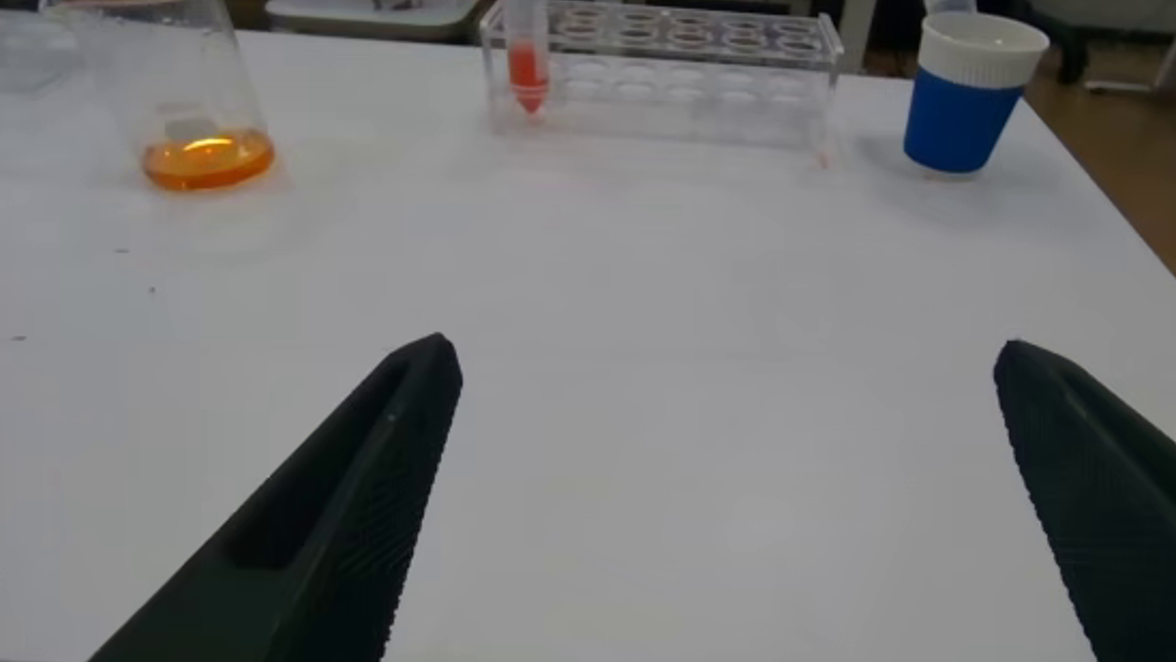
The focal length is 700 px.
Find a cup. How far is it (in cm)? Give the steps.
Position in the image: (984, 50)
Edges: (915, 86), (1017, 102)
Size in pixels = sqrt((1017 - 915)**2 + (102 - 86)**2) = 103 px
Real size ~ 6.5 cm
Distance = focal length * real size / size in pixels = 700 * 6.5 / 103 = 44.2 cm
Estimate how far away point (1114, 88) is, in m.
2.706
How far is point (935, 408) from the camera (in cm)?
32.7
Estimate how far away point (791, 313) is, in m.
0.371
